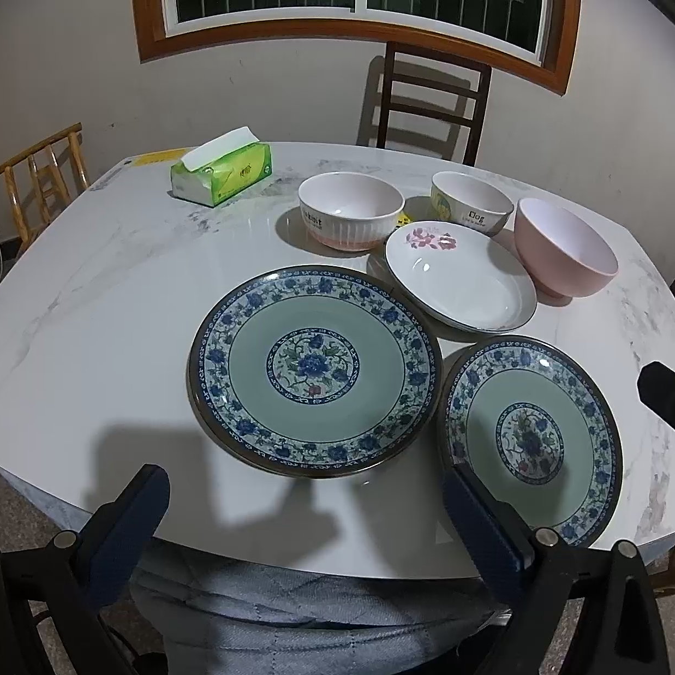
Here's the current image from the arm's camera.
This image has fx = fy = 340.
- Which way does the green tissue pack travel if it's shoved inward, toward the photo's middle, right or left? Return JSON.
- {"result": "right"}
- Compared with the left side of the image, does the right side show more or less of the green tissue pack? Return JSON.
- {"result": "less"}
